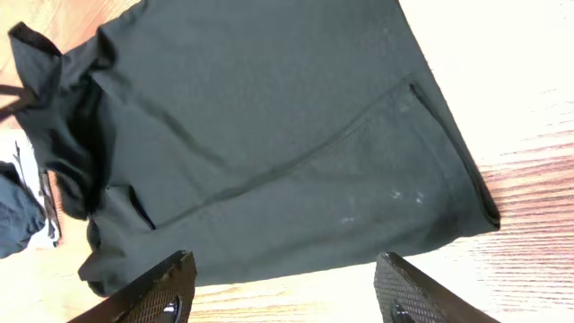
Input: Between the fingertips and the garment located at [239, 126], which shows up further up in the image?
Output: The garment located at [239, 126]
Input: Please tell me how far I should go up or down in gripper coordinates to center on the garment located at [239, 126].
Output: 0.9 inches down
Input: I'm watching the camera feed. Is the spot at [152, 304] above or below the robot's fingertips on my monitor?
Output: Below
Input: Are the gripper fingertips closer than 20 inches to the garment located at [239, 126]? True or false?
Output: True
